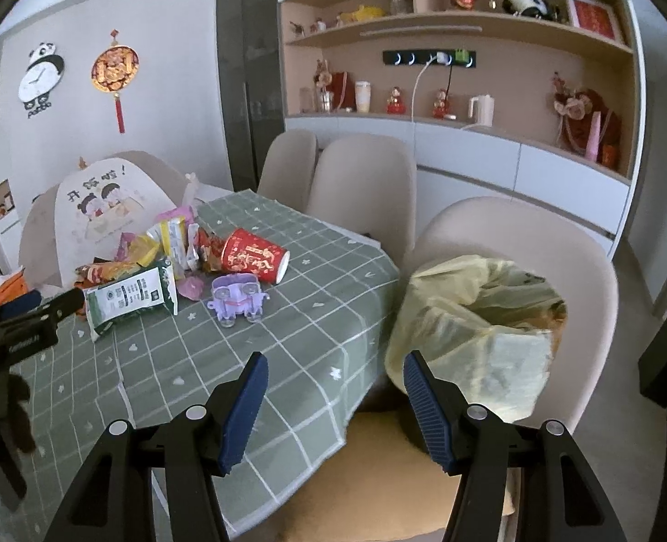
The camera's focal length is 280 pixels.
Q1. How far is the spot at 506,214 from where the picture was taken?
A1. 0.383 m

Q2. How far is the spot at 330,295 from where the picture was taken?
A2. 0.381 m

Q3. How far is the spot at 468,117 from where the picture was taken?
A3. 1.033 m

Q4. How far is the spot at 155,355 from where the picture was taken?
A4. 0.293 m

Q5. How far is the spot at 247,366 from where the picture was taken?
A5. 0.102 m

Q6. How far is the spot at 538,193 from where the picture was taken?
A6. 0.747 m

